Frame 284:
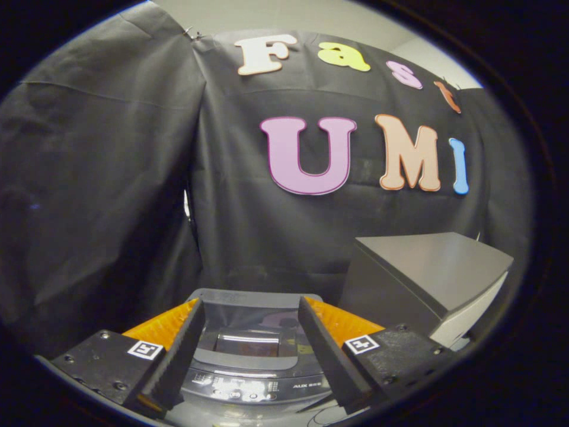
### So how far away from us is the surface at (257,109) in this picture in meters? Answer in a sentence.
That's 0.446 metres.

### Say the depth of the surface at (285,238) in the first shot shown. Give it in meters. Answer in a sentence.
It's about 0.482 metres away.

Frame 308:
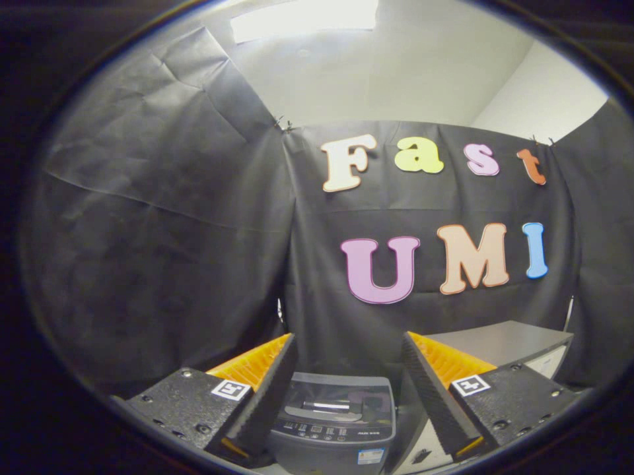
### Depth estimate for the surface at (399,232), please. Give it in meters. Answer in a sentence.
That's 0.654 metres.

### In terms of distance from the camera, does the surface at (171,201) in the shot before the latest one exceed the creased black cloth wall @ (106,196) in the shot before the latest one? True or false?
true

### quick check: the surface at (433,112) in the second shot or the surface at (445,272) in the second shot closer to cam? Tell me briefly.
Going with the surface at (445,272) in the second shot.

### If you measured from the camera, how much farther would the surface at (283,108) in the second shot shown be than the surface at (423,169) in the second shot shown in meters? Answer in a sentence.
My estimate is 0.529 metres.

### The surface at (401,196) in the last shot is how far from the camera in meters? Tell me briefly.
Depth: 0.689 metres.

